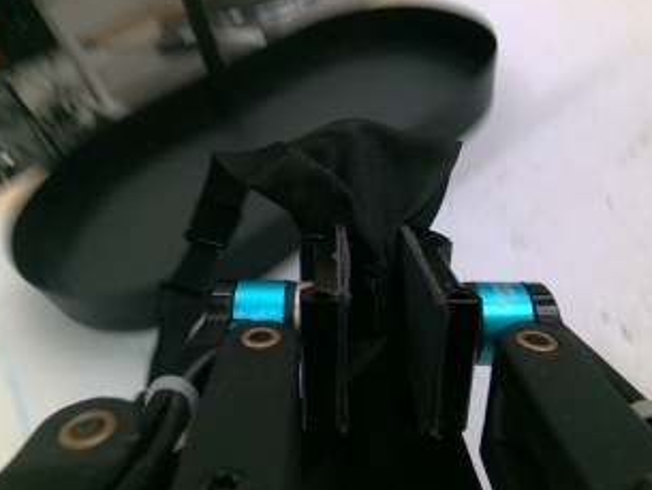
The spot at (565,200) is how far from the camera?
218 millimeters.
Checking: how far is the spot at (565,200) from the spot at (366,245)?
167 millimeters.
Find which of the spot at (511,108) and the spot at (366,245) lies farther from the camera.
The spot at (511,108).
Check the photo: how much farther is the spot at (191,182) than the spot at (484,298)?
203 millimeters.
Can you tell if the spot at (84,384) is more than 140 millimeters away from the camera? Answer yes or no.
Yes.
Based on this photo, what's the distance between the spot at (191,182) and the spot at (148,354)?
115 millimeters.
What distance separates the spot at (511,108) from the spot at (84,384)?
266 millimeters.
